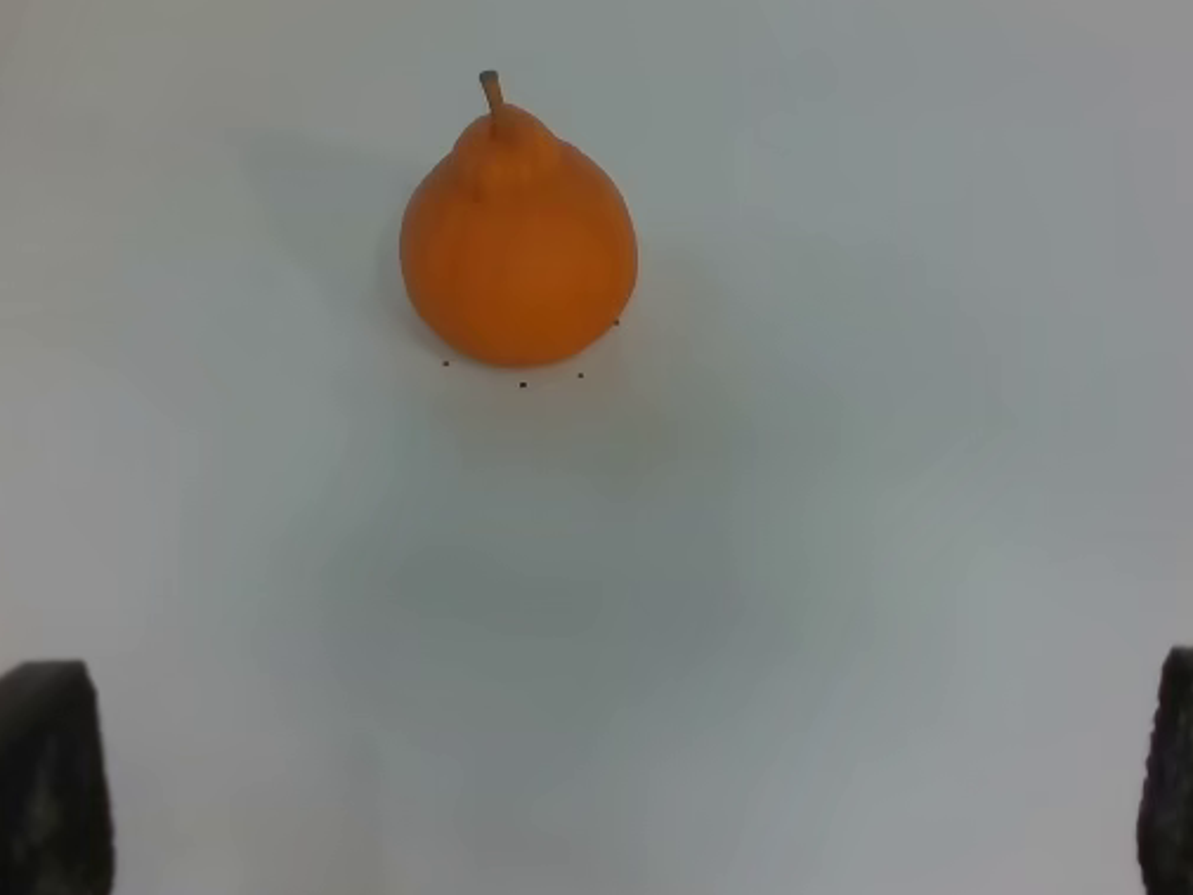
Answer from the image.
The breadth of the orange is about 7.5 cm.
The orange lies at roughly 42.0 cm from the camera.
